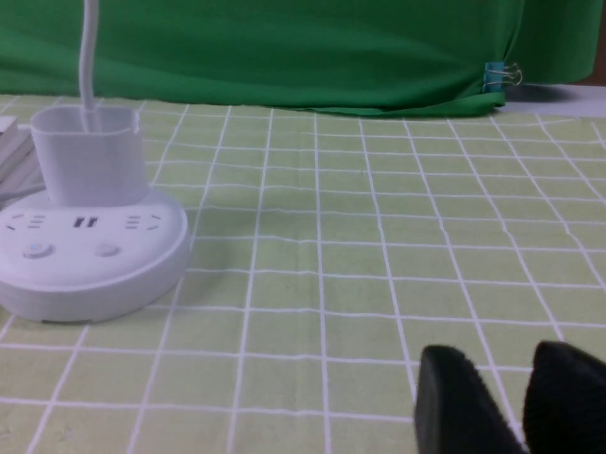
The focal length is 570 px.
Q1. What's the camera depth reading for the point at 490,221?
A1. around 47 cm

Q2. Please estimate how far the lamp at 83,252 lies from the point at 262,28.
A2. around 39 cm

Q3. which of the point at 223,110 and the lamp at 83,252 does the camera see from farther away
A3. the point at 223,110

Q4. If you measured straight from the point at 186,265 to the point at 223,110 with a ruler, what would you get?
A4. around 28 cm

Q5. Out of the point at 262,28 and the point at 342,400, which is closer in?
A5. the point at 342,400

